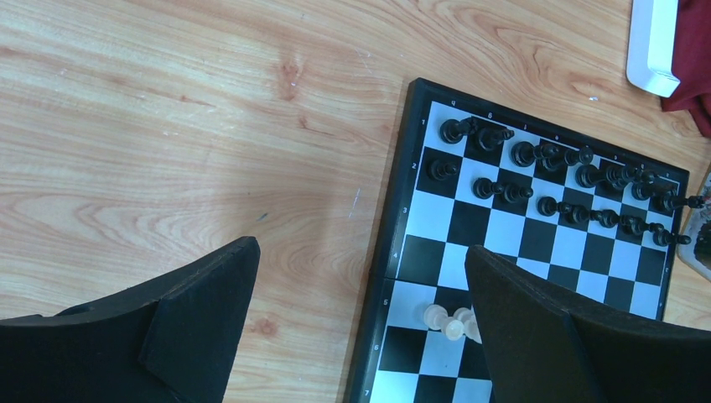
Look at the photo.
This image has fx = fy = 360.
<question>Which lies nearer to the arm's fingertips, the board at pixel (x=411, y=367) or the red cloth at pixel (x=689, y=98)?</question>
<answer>It's the board that's closer.</answer>
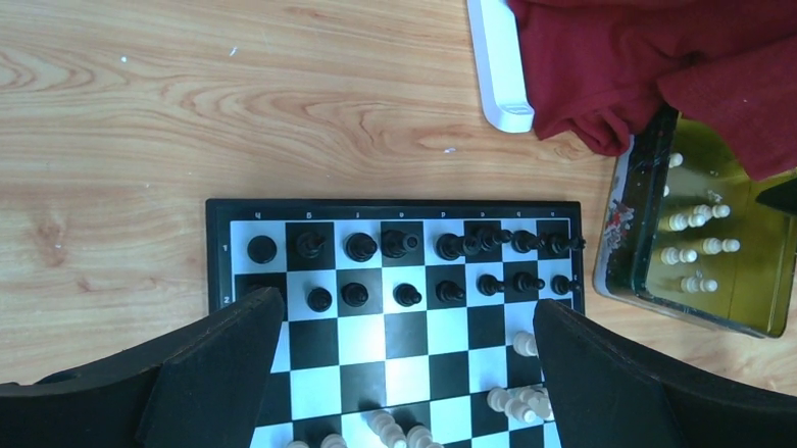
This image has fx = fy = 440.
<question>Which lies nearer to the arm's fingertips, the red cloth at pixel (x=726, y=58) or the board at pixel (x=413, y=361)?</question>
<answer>It's the board that's closer.</answer>
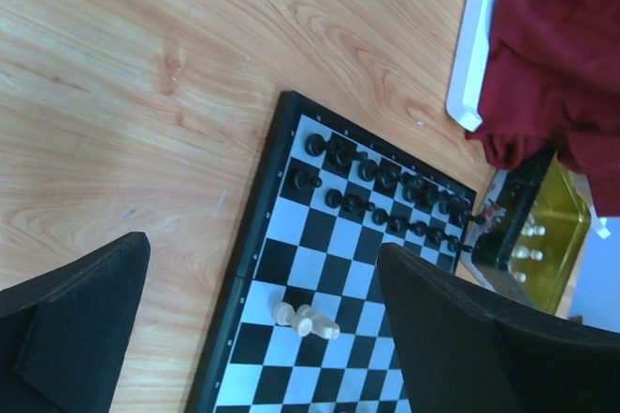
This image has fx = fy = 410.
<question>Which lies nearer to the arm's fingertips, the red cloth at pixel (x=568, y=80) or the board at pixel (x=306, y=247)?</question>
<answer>It's the board that's closer.</answer>
